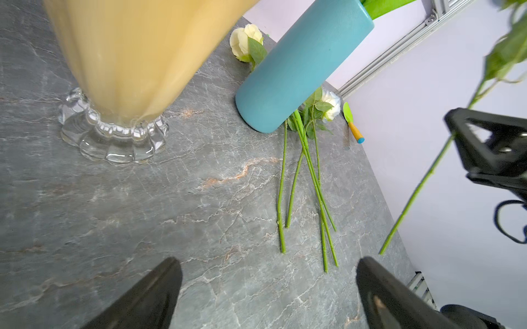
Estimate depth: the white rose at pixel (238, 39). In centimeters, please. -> 37.9 cm
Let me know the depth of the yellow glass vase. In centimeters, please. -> 9.8 cm
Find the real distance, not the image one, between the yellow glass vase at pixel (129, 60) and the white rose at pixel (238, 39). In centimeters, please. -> 33.6 cm
